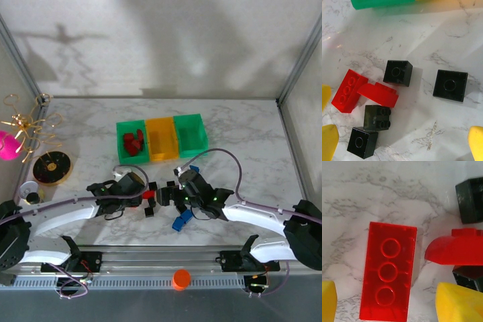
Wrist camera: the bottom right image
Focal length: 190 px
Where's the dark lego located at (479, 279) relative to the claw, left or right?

right

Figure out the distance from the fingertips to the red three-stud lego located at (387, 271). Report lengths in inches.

1.3 in

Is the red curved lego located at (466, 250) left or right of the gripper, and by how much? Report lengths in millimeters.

right 51 mm

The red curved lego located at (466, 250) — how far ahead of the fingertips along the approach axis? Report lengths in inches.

1.3 in

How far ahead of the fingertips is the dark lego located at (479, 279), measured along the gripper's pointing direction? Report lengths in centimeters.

2.6 cm

